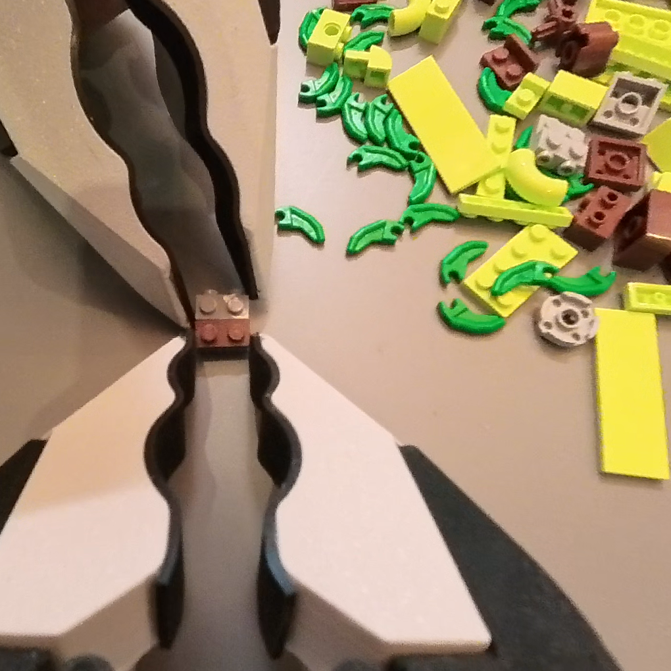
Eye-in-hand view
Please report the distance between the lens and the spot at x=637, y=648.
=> 14 centimeters.
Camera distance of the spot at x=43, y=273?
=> 16 centimeters.
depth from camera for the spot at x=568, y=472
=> 16 centimeters.
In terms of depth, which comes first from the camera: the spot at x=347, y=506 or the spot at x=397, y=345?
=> The spot at x=347, y=506.
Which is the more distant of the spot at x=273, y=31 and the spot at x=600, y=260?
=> The spot at x=600, y=260.
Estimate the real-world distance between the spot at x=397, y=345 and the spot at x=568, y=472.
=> 6 centimeters.
